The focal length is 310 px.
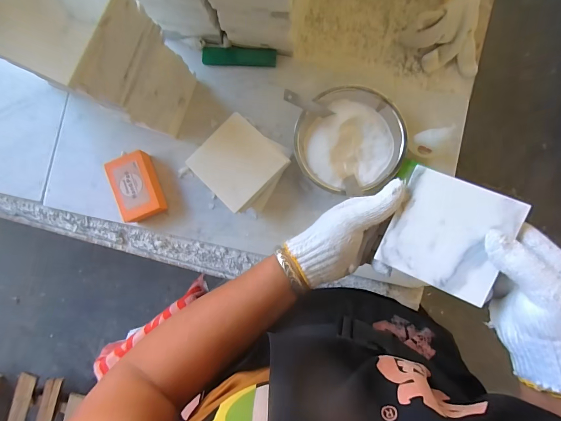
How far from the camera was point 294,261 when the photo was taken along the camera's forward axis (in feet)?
1.031

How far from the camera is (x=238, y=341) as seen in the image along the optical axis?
12.02 inches

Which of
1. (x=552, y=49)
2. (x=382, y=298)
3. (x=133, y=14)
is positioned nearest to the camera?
(x=133, y=14)

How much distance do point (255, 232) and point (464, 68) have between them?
0.399 metres

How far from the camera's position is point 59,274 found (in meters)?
1.343

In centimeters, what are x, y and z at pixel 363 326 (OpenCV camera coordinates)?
(8.2, 11.5, 30.5)

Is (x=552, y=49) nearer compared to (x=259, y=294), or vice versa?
(x=259, y=294)

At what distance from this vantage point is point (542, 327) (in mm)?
246

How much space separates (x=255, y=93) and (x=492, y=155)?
4.192 ft

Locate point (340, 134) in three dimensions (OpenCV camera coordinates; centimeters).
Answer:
(8.3, -10.6, 42.7)

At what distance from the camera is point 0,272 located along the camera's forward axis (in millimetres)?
1320

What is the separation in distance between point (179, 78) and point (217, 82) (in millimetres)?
69

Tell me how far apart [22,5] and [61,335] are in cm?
140.8

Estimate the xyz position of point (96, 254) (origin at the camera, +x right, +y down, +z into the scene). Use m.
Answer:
(-0.800, 0.191, 1.339)

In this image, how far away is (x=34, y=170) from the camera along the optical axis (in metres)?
0.490

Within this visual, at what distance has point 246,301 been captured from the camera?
1.005ft

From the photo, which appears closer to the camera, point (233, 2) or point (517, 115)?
point (233, 2)

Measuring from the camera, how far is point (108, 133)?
479 millimetres

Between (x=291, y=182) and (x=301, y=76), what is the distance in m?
0.162

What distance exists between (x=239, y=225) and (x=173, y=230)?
0.350 ft

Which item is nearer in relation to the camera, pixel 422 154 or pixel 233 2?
pixel 233 2

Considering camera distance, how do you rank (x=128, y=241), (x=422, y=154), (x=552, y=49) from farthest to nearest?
1. (x=552, y=49)
2. (x=128, y=241)
3. (x=422, y=154)

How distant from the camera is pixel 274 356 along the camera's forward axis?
21.6 centimetres
